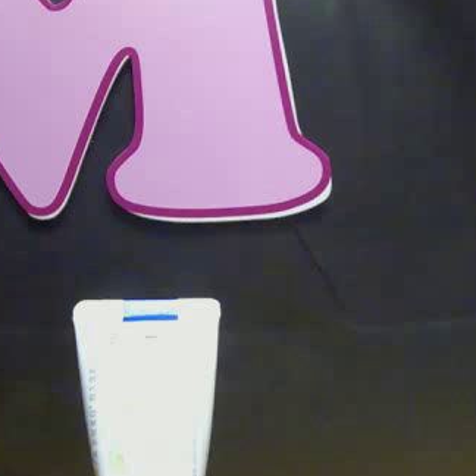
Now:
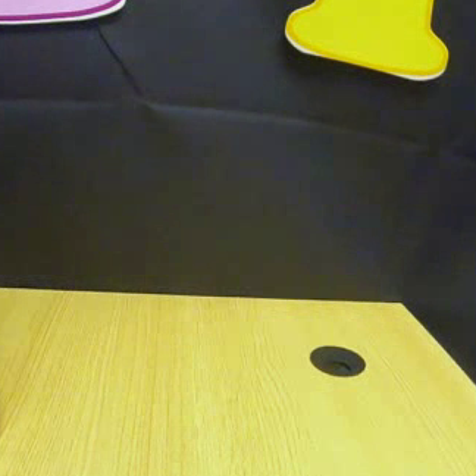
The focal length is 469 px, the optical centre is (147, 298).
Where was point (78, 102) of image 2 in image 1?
[273, 322]
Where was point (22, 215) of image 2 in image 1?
hidden
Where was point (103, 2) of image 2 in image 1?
[305, 190]
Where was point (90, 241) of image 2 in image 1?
[271, 468]
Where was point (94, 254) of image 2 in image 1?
out of view
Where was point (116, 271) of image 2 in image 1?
out of view
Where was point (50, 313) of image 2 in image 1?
out of view
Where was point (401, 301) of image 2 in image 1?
out of view
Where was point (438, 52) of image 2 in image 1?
out of view
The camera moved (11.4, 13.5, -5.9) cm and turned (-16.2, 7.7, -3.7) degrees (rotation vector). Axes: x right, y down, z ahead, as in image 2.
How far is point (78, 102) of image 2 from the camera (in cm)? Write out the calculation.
Match in image 1: (273, 322)
Lens distortion: too large to triangulate
Estimated depth ≈ 40.1 cm
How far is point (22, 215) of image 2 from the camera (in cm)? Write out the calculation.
Match in image 1: hidden, so can't triangulate
Estimated depth ≈ 48.7 cm
